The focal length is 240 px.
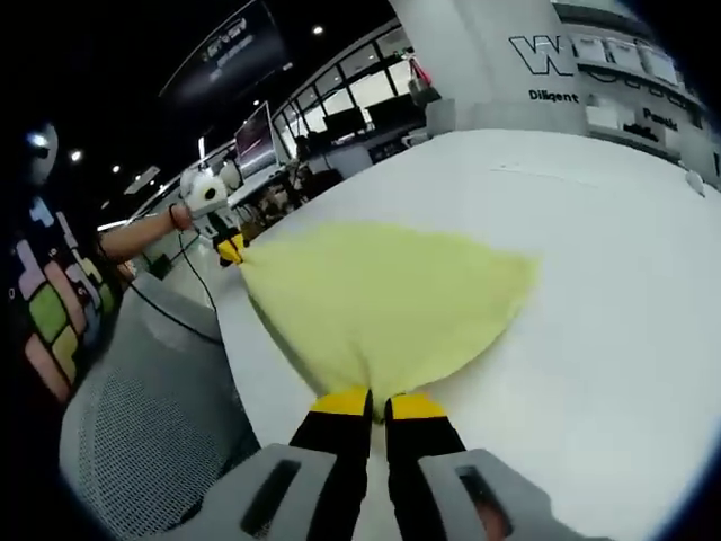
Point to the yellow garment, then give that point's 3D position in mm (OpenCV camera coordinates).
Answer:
(389, 299), at (12, 15, 202)

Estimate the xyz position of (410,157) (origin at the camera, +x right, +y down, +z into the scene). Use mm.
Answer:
(118, -410, 702)

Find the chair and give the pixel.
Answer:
[148, 440]

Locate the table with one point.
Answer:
[631,283]

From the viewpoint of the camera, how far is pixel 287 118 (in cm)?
481.2

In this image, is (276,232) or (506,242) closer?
(506,242)

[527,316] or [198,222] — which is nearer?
[527,316]

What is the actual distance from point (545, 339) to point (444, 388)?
3.27 inches

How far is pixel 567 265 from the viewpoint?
0.174 m

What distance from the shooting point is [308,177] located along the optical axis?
8.720 ft

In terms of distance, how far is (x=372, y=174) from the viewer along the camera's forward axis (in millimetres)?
665

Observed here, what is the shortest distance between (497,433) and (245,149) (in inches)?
40.32

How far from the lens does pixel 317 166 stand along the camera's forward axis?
2.627 m

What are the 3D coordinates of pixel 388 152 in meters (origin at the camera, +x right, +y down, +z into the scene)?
(0.133, -1.269, 2.094)

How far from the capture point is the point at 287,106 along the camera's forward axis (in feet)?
14.807

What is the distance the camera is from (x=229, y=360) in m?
0.242

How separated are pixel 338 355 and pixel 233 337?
0.196m

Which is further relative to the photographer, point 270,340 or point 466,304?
point 270,340

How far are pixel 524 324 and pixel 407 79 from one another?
3836 mm

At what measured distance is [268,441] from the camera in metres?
0.147
